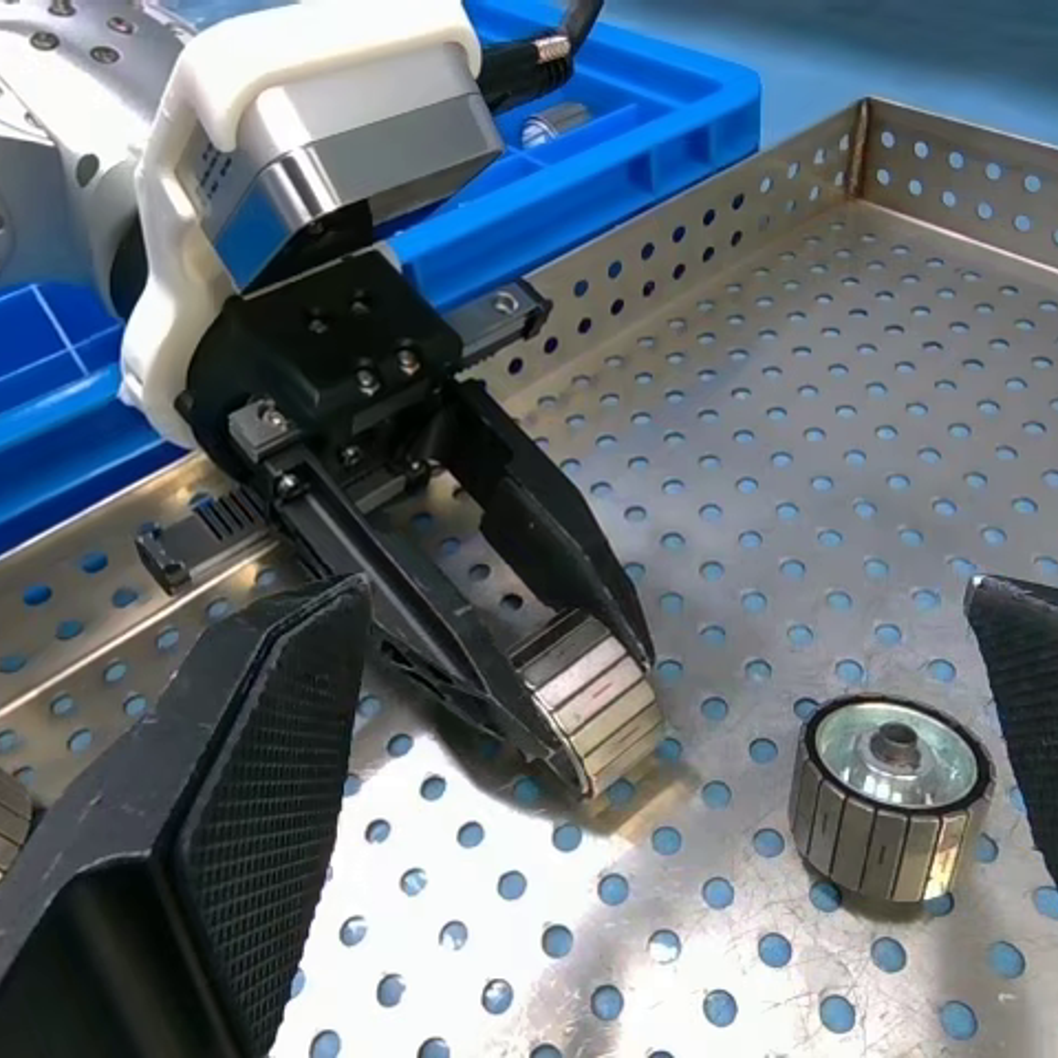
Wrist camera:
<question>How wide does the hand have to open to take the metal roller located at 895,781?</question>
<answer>Roughly 33 mm.</answer>
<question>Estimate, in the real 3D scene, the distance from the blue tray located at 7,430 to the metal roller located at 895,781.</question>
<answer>Best guess: 213 mm.</answer>
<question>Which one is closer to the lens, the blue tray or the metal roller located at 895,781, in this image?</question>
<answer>The closer one is the metal roller.</answer>
